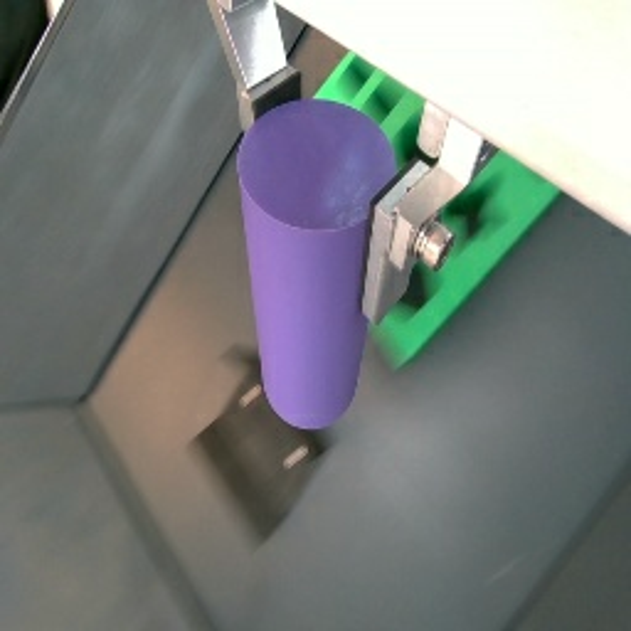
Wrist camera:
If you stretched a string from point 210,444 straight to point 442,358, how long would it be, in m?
0.269 metres or so.

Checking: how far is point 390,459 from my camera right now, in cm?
Point 390,459 sits about 40.9 centimetres away.

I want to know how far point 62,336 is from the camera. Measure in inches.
20.0 inches from the camera.

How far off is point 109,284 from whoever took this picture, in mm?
I'd estimate 506 millimetres.

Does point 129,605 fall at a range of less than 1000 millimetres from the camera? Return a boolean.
True

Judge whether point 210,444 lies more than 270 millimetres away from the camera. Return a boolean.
True

